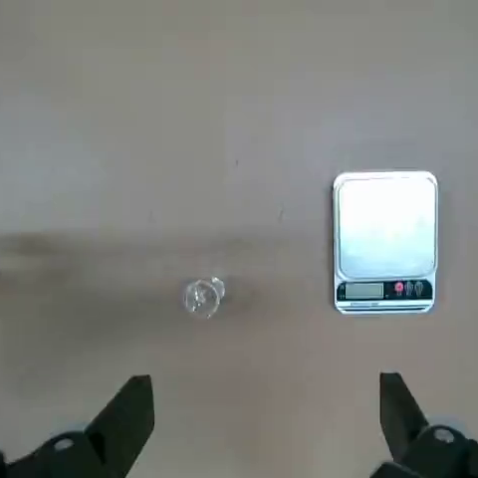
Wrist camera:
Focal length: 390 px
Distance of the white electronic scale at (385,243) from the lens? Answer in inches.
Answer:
21.3 inches.
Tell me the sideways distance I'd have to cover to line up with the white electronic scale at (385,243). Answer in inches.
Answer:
Right by 5.5 inches.
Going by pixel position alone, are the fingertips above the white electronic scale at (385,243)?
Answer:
No.
